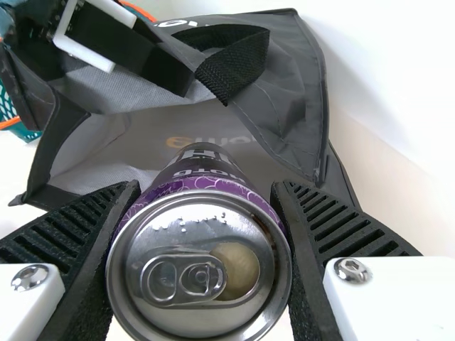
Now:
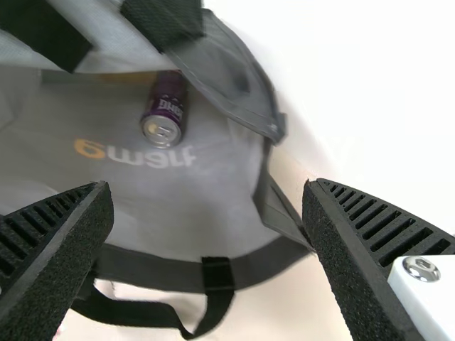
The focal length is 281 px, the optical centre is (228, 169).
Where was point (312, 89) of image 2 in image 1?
[375, 59]
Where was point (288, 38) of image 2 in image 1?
[347, 12]
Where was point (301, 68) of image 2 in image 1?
[363, 40]
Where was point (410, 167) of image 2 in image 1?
out of view
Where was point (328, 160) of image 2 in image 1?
[398, 126]
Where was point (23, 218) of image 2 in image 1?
on the gripper
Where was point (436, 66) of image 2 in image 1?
out of view
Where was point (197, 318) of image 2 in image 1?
hidden
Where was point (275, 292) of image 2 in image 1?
hidden
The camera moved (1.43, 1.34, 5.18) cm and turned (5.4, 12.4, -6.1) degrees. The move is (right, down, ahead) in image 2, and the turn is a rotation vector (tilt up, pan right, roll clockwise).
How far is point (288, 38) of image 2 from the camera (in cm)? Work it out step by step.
In image 1: (347, 12)
Lens distortion: small
With the camera's turn undone = (347, 12) rotated by (-5.4, -12.4, 6.1) degrees = (290, 63)
Parallax in y = 63 - 38 = 25 px
Pixels from centre = 63 - 169 = -106 px
Depth = (focal length * move down - pixels from centre * move ahead) / parallax = (281 * 1.34 - (-106) * 5.18) / 25 = (376.54 - (-549.08)) / 25 = 925.62 / 25 = 37.0 cm
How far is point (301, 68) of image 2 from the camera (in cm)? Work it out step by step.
In image 1: (363, 40)
Lens distortion: small
With the camera's turn undone = (363, 40) rotated by (-5.4, -12.4, 6.1) degrees = (301, 89)
Parallax in y = 89 - 68 = 21 px
Pixels from centre = 89 - 169 = -80 px
Depth = (focal length * move down - pixels from centre * move ahead) / parallax = (281 * 1.34 - (-80) * 5.18) / 21 = (376.54 - (-414.4)) / 21 = 790.94 / 21 = 37.7 cm
